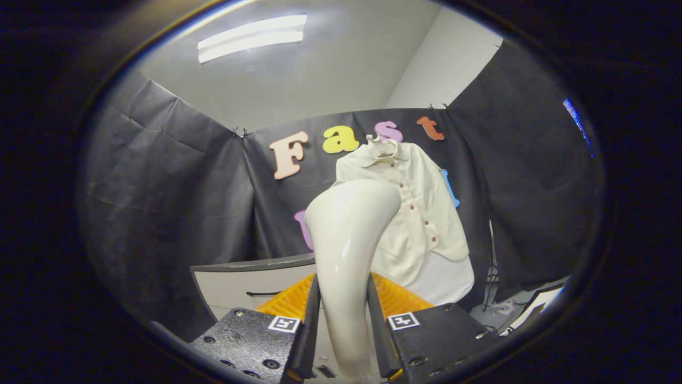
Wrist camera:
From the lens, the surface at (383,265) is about 43.3cm away.
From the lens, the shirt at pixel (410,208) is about 53.1cm away.
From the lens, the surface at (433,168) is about 59.9cm away.
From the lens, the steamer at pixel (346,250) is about 12.2cm away.
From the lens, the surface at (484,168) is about 101.3cm away.
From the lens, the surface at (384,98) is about 225.4cm away.
